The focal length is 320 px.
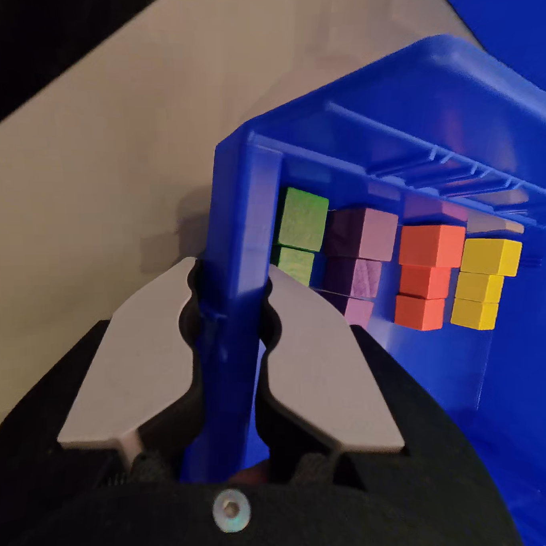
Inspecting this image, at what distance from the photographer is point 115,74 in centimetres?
12.3

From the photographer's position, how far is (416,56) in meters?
0.071

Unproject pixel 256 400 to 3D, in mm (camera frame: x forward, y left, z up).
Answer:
(79, 5, -32)

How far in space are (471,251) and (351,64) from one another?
0.154 metres

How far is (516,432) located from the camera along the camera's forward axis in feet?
0.916

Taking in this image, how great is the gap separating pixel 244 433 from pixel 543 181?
0.490ft

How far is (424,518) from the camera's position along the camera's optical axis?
0.181 feet

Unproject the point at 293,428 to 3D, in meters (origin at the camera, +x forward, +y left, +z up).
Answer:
(0.068, -0.004, -0.033)

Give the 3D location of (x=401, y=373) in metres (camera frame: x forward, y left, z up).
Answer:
(0.083, -0.030, -0.025)

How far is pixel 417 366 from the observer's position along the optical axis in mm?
250

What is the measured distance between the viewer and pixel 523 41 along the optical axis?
0.776 ft

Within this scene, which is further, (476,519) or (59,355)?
(59,355)

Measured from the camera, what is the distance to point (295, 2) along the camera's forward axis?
0.165m

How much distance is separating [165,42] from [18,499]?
159mm

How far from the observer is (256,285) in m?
0.111

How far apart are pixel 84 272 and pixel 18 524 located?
9.6cm

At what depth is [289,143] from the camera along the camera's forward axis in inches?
4.32

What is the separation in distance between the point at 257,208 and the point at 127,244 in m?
0.063

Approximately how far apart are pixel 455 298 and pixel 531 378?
0.089 meters
